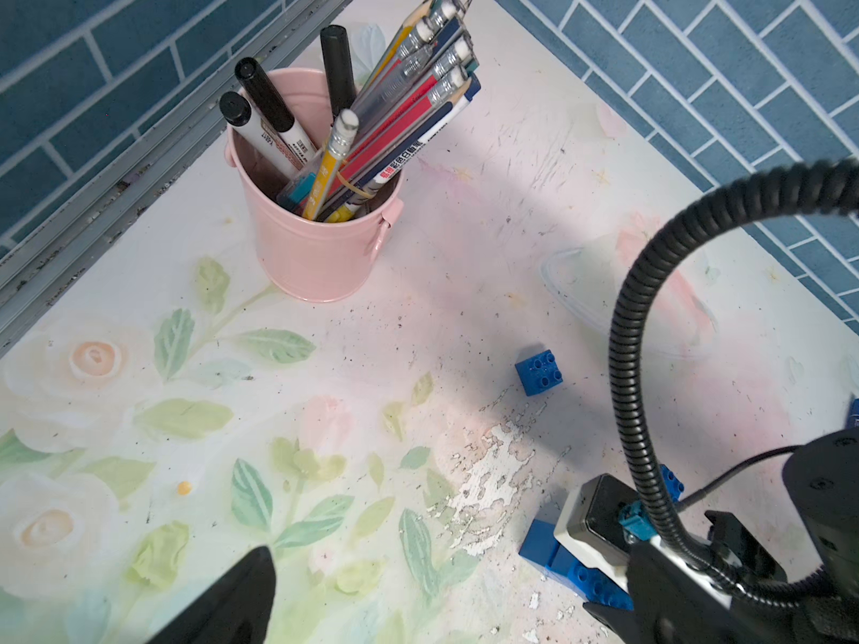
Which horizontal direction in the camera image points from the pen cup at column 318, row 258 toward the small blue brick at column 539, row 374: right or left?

right

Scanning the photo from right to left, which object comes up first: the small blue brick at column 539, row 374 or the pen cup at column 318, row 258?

the small blue brick

